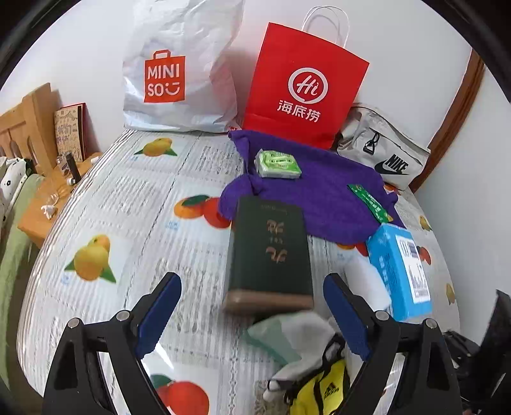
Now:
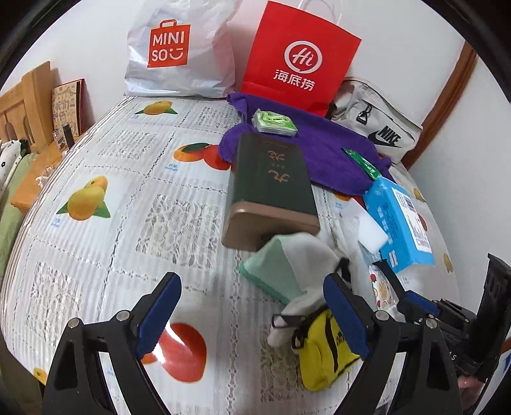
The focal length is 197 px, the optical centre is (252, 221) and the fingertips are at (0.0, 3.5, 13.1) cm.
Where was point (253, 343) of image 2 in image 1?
[249, 395]
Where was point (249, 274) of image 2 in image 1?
[248, 337]
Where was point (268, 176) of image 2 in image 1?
[265, 257]
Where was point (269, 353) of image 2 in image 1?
[262, 403]
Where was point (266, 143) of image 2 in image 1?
[265, 208]
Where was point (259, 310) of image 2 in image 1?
[256, 369]
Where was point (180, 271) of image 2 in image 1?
[185, 337]
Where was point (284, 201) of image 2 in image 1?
[280, 285]
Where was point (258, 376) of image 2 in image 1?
out of view
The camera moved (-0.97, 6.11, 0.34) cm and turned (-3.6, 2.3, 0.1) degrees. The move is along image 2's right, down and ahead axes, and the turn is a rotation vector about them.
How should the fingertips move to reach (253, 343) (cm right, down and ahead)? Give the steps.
Same point in image 1: (249, 395)
Lens distortion: too large to triangulate
Depth by eye: about 14.6 cm
Right of the camera: about 0.1 cm
Down from the camera: about 10.4 cm
Offset = (right, down, depth) - fingertips = (0.1, 10.4, 14.6) - (0.0, 3.5, 13.1) = (0.1, 6.9, 1.5) cm
Between the fingers? no
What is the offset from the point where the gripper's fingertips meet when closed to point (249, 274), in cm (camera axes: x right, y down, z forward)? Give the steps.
Same point in image 1: (248, 337)
Lens distortion: too large to triangulate
Depth by eye: about 17.5 cm
Right of the camera = (x - centre x) * depth / focal length = (249 - 252) * 17.5 / 197 = -0.3 cm
Down from the camera = (y - centre y) * depth / focal length = (274 - 221) * 17.5 / 197 = 4.7 cm
Offset = (right, down, depth) - fingertips = (-0.3, 4.7, 17.5) - (0.0, 3.5, 13.1) = (-0.3, 1.2, 4.4) cm
Between the fingers? no
